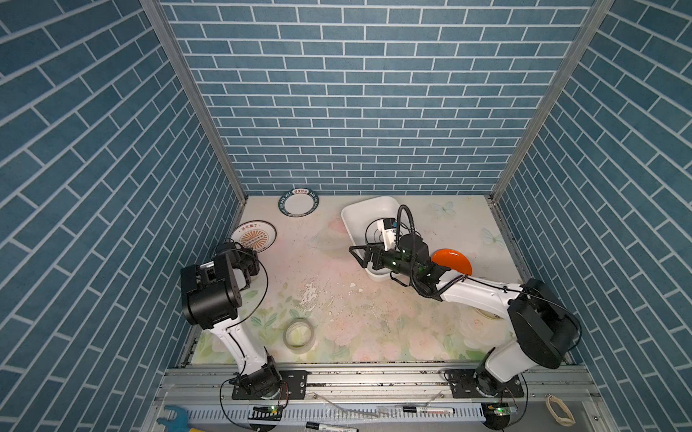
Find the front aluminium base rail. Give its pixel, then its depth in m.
(385, 398), 0.741 m
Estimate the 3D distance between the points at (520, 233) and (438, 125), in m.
0.565
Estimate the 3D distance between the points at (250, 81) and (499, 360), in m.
1.078
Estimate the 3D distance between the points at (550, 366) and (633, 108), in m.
0.649
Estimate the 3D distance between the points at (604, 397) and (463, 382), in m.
0.384
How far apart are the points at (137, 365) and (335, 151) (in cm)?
90.5
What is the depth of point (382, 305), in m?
0.910
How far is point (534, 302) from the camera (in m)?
0.509
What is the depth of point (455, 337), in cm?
84.4
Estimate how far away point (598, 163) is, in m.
0.738
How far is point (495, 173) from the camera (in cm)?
119.8
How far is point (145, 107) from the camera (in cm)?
71.5
